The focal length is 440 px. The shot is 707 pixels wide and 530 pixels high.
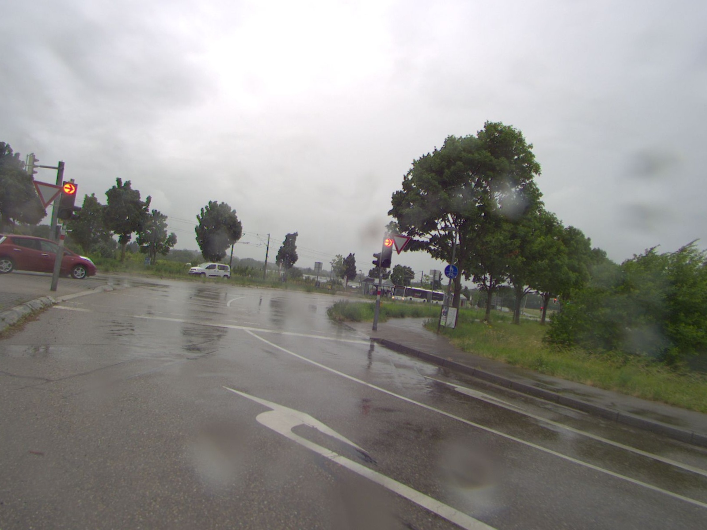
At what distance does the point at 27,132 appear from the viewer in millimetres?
12061

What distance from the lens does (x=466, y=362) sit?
1078cm

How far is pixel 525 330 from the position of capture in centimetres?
3399

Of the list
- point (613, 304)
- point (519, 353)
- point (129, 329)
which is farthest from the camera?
point (613, 304)

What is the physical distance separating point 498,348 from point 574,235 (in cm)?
3336

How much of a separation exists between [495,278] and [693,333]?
41.9 ft

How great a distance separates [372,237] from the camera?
17106 mm

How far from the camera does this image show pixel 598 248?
55.6 meters

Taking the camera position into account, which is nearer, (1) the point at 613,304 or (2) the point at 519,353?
(2) the point at 519,353

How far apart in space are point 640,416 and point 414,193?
606 inches

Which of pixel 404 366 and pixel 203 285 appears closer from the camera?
pixel 404 366

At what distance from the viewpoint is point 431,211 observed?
66.6 ft

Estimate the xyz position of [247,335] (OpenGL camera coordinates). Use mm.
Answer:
(-2652, -1701, -10736)

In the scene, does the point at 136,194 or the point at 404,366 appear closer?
the point at 404,366

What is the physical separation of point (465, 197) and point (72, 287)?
56.2 ft

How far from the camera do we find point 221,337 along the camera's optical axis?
974cm

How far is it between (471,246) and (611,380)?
42.6 ft

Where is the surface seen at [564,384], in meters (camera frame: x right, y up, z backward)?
(4.70, -2.57, -9.93)

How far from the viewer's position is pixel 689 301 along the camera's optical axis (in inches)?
637

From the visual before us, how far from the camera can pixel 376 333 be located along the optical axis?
15.9 m

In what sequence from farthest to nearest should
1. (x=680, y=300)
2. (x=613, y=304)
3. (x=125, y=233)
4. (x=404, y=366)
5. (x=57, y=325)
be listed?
1. (x=125, y=233)
2. (x=613, y=304)
3. (x=680, y=300)
4. (x=404, y=366)
5. (x=57, y=325)

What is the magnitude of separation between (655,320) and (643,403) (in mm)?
9538

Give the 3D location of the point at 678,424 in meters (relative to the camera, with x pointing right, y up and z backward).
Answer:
(5.37, -2.55, -7.43)
